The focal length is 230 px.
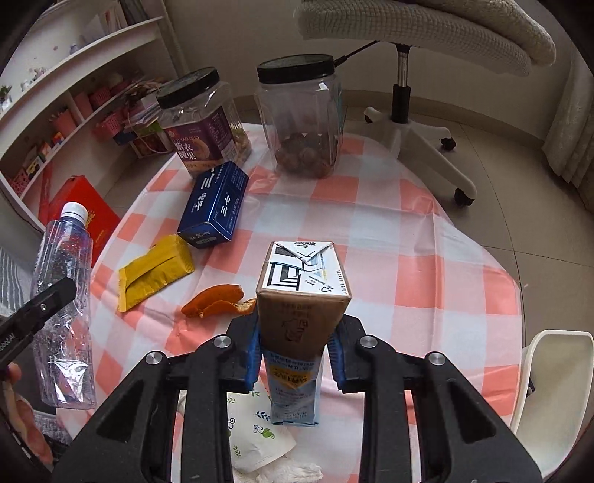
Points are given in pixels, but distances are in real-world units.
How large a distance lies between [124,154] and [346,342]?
61.90 inches

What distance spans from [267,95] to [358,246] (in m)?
0.20

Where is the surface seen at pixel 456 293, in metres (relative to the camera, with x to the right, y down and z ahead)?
(0.162, 0.051, 0.188)

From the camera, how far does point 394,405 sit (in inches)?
1.84

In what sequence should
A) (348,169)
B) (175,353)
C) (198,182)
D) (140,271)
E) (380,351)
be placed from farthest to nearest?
(348,169) > (198,182) > (140,271) > (175,353) > (380,351)

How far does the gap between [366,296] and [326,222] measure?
0.10m

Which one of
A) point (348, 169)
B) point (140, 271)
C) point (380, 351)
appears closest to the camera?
point (380, 351)

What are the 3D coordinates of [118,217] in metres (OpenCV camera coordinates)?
(-0.784, -0.111, 0.774)

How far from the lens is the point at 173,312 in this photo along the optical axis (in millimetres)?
228

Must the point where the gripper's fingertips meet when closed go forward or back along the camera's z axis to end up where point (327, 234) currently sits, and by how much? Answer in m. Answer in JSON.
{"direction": "forward", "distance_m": 0.125}

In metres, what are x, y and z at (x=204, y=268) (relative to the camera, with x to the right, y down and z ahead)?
(-0.111, 0.030, 0.256)

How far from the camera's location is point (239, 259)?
0.838 ft

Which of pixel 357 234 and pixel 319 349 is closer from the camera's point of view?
pixel 319 349

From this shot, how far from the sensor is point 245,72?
0.92 meters

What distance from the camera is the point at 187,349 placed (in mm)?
203

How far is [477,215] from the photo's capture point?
0.53m

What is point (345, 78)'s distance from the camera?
879 millimetres

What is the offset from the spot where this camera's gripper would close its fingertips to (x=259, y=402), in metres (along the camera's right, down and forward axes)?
(-0.029, 0.082, 0.009)

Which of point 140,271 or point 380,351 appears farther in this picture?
point 140,271

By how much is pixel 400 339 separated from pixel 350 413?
3.18 inches

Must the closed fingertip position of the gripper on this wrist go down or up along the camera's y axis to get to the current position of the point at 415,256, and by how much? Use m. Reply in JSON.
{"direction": "up", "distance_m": 0.022}

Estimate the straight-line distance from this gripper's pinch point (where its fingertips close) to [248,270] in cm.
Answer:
13.0

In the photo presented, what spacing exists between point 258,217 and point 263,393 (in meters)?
0.20

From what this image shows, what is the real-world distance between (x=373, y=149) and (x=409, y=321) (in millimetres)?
271

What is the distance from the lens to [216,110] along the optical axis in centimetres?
25.5

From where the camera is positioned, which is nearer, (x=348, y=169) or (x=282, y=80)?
(x=282, y=80)

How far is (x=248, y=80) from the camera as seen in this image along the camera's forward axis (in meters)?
0.96
